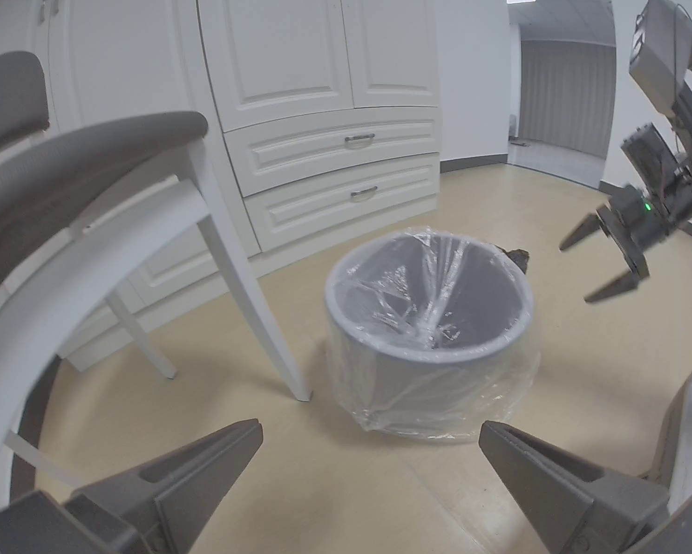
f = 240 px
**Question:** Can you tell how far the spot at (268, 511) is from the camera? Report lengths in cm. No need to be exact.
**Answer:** ~25 cm

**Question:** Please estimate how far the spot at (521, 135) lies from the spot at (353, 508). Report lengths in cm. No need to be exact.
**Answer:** ~806 cm

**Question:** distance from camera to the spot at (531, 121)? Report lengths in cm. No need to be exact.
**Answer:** ~469 cm

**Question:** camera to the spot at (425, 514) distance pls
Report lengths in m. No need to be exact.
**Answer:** ~0.22 m

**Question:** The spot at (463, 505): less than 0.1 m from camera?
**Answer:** no

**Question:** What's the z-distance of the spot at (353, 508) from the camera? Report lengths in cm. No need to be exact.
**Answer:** ~24 cm

